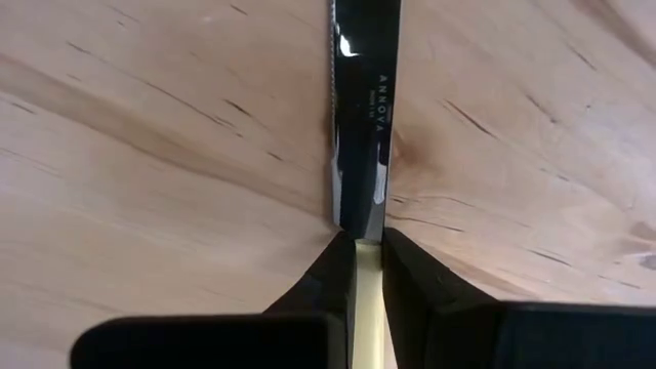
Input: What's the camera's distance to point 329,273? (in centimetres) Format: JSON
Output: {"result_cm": 7.3}
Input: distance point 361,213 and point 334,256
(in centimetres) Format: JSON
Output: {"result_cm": 1.2}
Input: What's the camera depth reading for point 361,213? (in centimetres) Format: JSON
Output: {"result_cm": 8.2}
